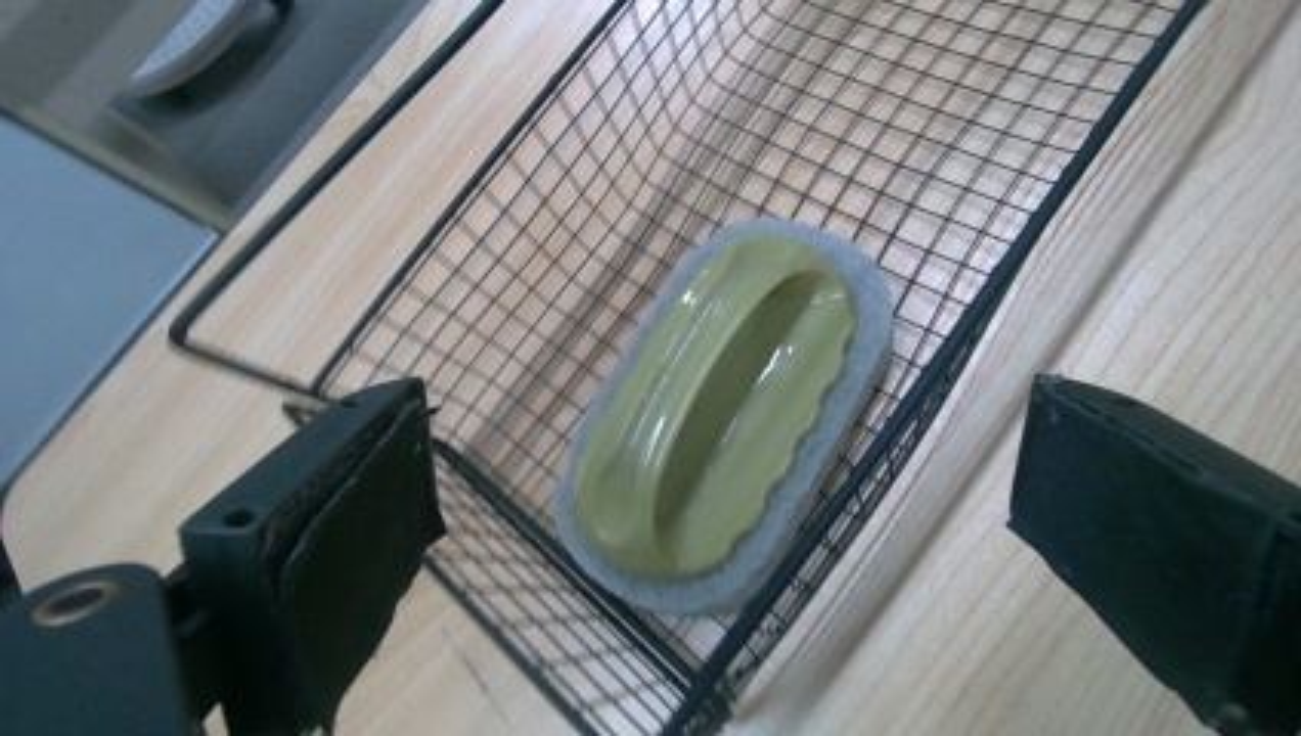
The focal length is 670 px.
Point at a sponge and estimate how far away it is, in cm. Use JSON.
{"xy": [734, 394], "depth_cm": 19.6}
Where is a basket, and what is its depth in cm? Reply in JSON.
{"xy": [900, 124], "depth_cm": 25.0}
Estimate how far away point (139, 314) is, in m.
1.211
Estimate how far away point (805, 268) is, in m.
0.205
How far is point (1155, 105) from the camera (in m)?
0.222
